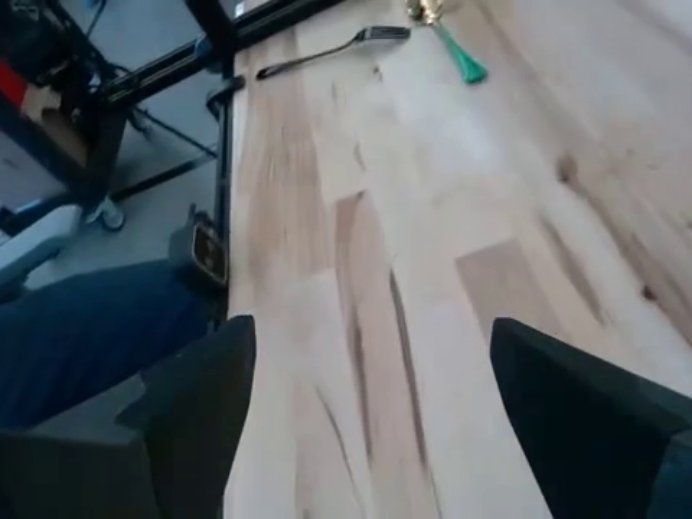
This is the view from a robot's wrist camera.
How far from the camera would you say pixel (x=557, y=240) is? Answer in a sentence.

The camera is 31.4 cm from pixel (x=557, y=240).

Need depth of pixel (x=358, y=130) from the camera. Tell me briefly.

Somewhere near 46.4 cm.

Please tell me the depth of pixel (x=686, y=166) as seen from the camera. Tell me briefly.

Roughly 31.0 cm from the viewpoint.

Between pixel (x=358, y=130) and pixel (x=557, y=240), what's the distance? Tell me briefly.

approx 22.8 cm

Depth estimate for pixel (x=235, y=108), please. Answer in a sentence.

Pixel (x=235, y=108) sits about 58.4 cm away.

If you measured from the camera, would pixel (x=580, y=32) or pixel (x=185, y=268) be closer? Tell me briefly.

Pixel (x=185, y=268), it seems.

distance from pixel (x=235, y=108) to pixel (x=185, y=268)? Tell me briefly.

Just about 29.5 cm.

